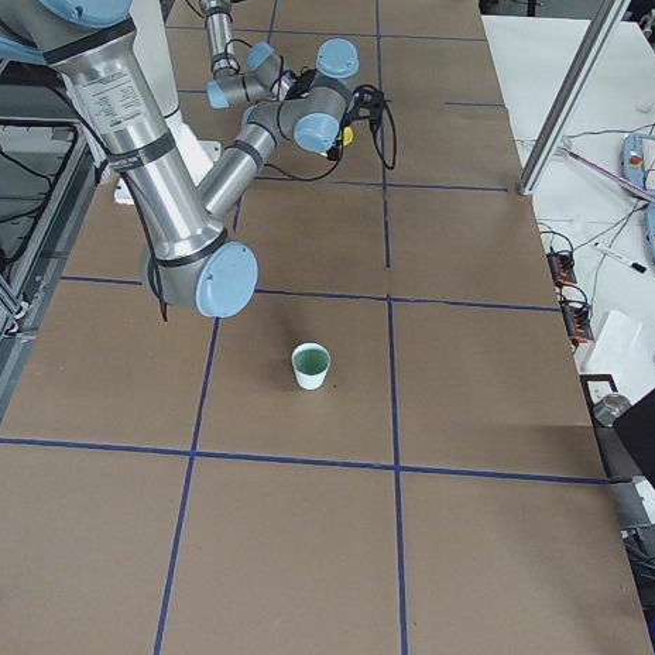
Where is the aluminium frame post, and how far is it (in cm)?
(617, 2), 101.5 cm
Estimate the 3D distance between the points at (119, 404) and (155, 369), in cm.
10.3
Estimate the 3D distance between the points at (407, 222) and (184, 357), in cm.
68.4
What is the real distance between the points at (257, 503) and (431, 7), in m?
1.99
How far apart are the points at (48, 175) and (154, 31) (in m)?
1.67
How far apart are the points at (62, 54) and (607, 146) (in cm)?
175.4
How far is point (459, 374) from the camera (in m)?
1.12
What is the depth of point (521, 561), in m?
0.91
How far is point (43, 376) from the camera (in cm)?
111.8
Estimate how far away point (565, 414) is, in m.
1.07
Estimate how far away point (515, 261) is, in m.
1.31
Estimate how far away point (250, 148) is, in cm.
99.5
